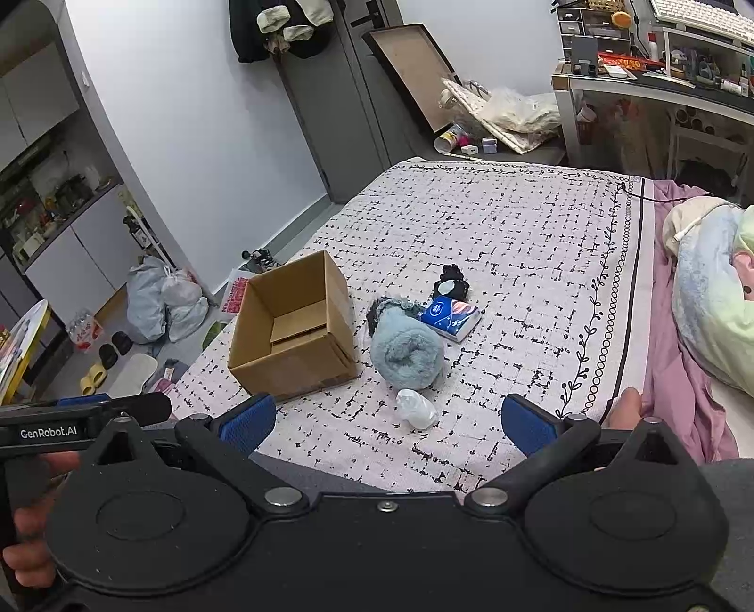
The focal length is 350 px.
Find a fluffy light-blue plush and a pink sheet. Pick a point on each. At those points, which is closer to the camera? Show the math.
Fluffy light-blue plush: pixel (406, 351), depth ≈ 38.6 cm
Pink sheet: pixel (676, 394), depth ≈ 26.7 cm
Depths: 26.7 < 38.6
Answer: pink sheet
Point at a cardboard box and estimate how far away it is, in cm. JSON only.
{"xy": [305, 313], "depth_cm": 60.2}
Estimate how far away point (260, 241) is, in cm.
169.4
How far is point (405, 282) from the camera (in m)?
0.577
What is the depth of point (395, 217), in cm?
74.1
